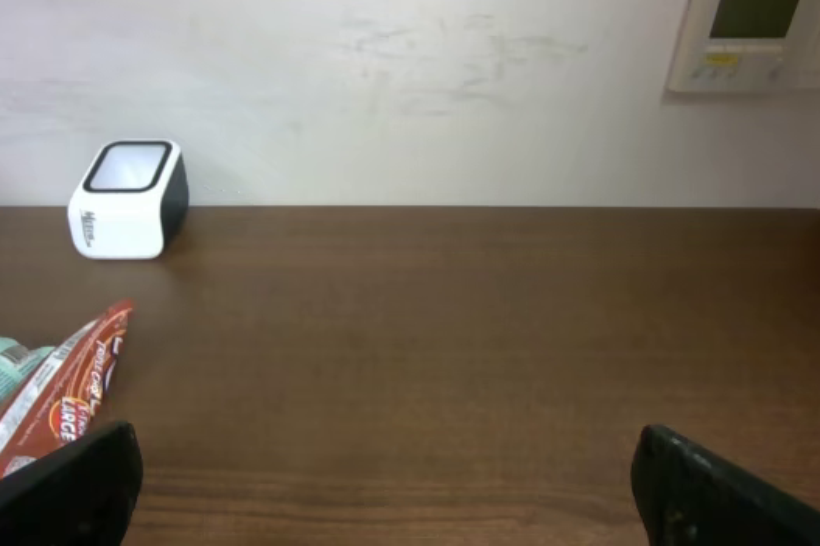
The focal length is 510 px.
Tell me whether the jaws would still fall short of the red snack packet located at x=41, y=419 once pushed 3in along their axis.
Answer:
yes
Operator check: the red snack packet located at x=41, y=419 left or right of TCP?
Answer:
I'm going with left.
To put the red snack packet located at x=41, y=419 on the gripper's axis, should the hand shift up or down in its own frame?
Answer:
Go down.
